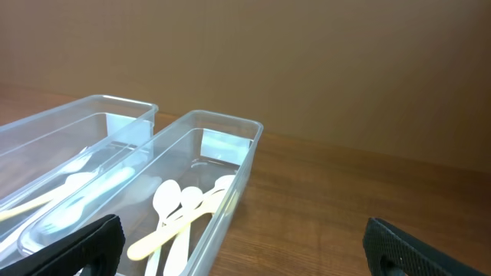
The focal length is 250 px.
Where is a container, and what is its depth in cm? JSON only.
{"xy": [101, 123], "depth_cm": 45.7}
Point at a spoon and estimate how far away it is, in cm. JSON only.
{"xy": [142, 248], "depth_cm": 26.7}
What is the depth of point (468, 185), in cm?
51.3
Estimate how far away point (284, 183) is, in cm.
43.8
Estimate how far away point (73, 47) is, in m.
0.639
